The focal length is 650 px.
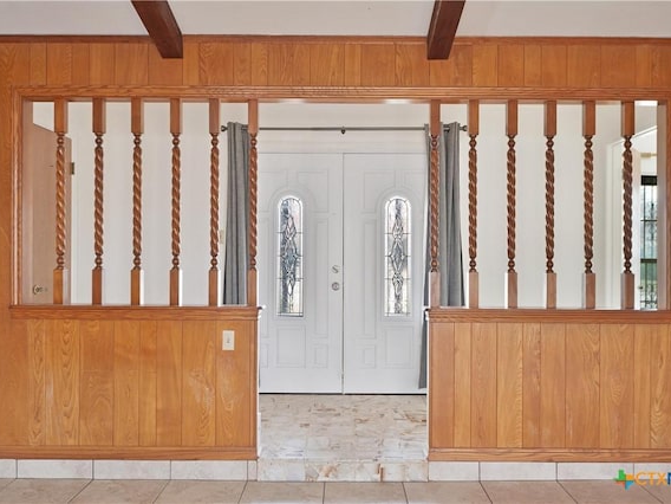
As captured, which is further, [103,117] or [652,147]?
[652,147]

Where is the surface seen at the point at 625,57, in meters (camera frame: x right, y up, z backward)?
(1.51, 1.01, -3.39)

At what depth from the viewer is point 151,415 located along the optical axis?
11.2ft

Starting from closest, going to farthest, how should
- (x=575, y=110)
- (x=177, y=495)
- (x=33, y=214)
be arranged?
1. (x=177, y=495)
2. (x=33, y=214)
3. (x=575, y=110)

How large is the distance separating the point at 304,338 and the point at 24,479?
2426 mm

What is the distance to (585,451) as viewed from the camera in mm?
3400

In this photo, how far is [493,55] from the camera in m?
3.40

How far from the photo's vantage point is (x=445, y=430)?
11.2 feet

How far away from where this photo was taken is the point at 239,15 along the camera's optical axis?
3163mm

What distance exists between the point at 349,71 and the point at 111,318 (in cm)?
179

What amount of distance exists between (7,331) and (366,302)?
9.00ft

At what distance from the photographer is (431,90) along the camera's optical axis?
340 centimetres

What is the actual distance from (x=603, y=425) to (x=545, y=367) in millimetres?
425

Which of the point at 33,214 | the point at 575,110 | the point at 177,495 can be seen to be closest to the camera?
the point at 177,495

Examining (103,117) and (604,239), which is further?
(604,239)

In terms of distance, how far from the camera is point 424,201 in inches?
208

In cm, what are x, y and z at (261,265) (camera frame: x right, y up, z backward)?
(-60, -11, -533)

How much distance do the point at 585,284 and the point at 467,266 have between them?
5.55ft

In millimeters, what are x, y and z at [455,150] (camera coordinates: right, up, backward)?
(935, 787, -5076)

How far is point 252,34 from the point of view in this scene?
338 cm

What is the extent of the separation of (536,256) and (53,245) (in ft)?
11.9

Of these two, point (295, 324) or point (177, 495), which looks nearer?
point (177, 495)

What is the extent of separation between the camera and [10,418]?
3.41 metres
